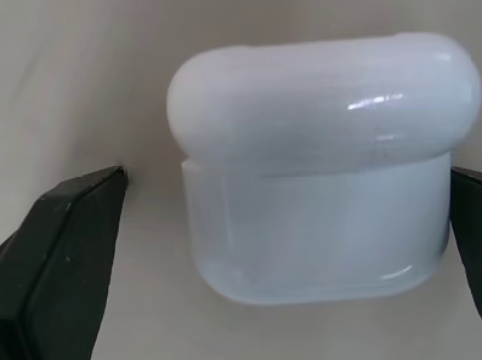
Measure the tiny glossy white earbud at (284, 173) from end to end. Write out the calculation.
True size ≈ 4.6 cm
Edge pixels: (185, 181), (449, 160)
Apparent size = √((449 - 185)² + (181 - 160)²) = 265 px
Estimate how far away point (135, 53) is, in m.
0.095
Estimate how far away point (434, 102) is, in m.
0.071
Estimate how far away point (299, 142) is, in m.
0.074
